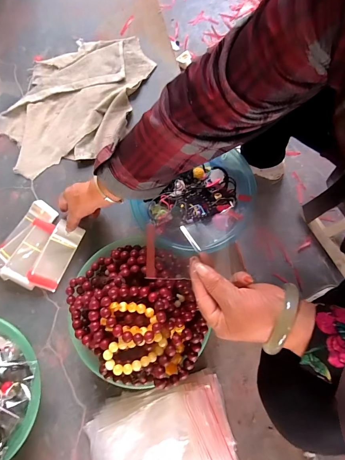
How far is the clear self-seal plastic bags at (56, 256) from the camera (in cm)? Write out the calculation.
Edges: (65, 221), (32, 284)
True size: about 13.8 cm
Size in the image = sqrt((65 - 32)^2 + (284 - 221)^2) = 71 px
Focal length: about 290 px
Distance = focal length * true size / size in the image = 290 * 13.8 / 71 = 56.4 cm
